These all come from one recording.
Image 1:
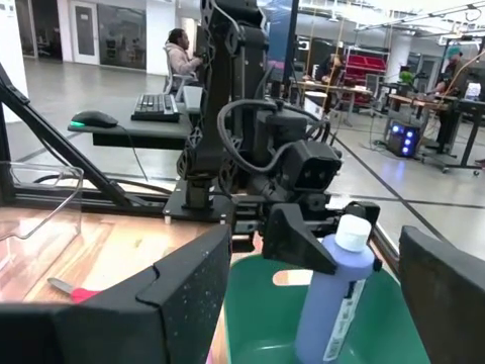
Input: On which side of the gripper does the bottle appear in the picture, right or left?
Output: Right.
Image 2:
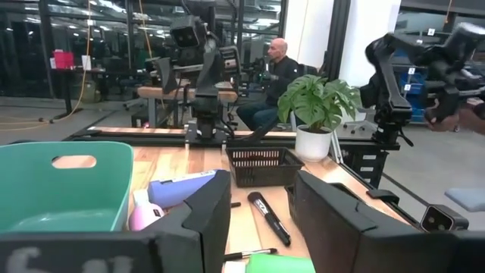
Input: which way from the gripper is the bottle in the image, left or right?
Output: Left.
